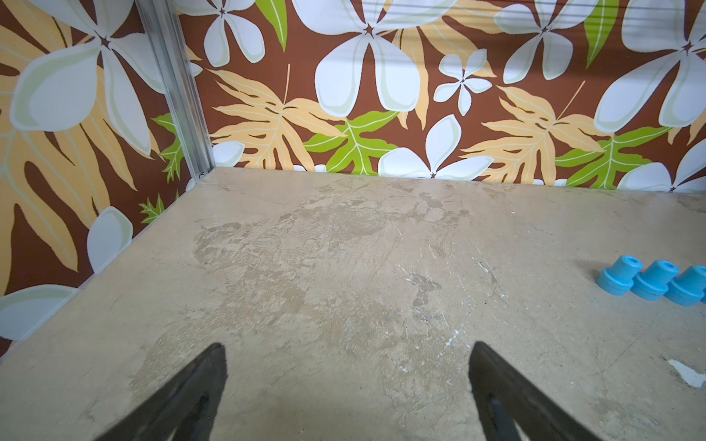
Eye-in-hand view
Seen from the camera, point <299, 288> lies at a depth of 25.9 cm.
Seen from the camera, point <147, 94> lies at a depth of 37.8 cm.
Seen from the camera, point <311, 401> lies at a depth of 18.0 cm.
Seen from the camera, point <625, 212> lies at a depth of 40.7 cm.
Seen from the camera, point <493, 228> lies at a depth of 35.7 cm.
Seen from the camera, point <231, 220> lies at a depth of 34.4 cm.
